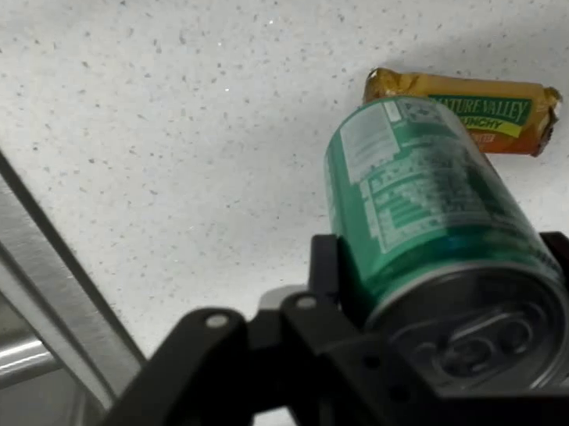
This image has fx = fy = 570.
Input: Depth order question: does the yellow bar at x=500, y=114 come after the green can at x=434, y=193 going away from the camera? Write 1 for yes and 0 for no.
Output: 1
Input: Which has the larger distance to the camera, point x=353, y=78 or point x=496, y=350? Answer in a sentence.
Output: Out of point x=353, y=78 and point x=496, y=350, the one further from the camera is point x=353, y=78.
Input: What's the depth of point x=45, y=138 in this frame? Tell me briefly.
Output: The depth of point x=45, y=138 is 315 mm.
Input: Which has more distance from the camera: point x=80, y=135 or point x=75, y=336? Answer in a sentence.
Output: Of the pair point x=75, y=336 and point x=80, y=135, the one farther out is point x=75, y=336.
Input: How far is point x=80, y=135 away from the yellow bar at x=500, y=114? Answer in a sentence.
Output: From point x=80, y=135 to the yellow bar at x=500, y=114 it is 231 mm.
Input: Depth of point x=422, y=360 from the viewer? Tell me briefly.
Output: Along the camera's viewing axis, point x=422, y=360 is 138 mm out.
Input: Say whether point x=37, y=7 is located less than 530 mm from the camera that shot this. Write 1 for yes and 0 for no.
Output: 1
